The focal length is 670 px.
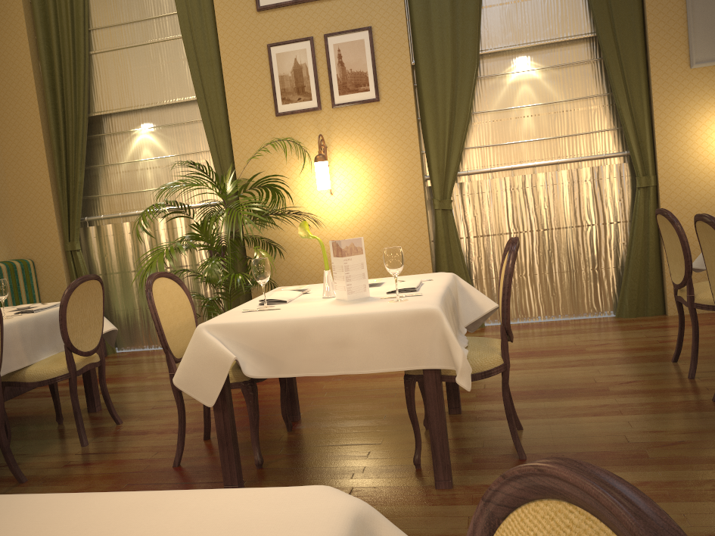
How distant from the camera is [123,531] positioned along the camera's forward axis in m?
0.96

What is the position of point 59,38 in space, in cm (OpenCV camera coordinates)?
(-278, -213, 620)

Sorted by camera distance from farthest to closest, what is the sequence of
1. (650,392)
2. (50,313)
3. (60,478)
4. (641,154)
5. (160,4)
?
(160,4)
(641,154)
(50,313)
(650,392)
(60,478)

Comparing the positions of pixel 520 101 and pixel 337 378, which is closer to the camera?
pixel 337 378

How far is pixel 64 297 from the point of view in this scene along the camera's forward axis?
12.1 ft

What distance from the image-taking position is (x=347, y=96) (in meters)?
5.70

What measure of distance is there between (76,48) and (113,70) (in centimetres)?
39

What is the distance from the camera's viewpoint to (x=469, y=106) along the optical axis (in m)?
5.54

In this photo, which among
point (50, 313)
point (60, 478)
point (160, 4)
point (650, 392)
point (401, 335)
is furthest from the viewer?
point (160, 4)

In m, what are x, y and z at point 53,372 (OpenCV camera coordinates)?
(-1.70, 0.59, 3.73)

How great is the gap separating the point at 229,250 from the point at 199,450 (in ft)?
7.31

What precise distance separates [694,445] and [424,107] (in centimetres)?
357

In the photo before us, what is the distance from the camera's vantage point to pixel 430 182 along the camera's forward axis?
19.3 feet

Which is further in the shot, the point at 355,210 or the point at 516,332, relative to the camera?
the point at 355,210

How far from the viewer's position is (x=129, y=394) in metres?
4.83

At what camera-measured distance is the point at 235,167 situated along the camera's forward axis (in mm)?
5977

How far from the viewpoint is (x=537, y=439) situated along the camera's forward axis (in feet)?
10.3

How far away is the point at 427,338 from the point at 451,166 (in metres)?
3.27

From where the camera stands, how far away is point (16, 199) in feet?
21.1

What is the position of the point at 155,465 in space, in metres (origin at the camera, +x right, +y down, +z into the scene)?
(-1.01, 0.99, 3.34)

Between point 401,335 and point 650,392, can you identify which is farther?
point 650,392

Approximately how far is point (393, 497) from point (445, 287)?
0.98m

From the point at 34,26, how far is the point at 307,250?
3415 millimetres
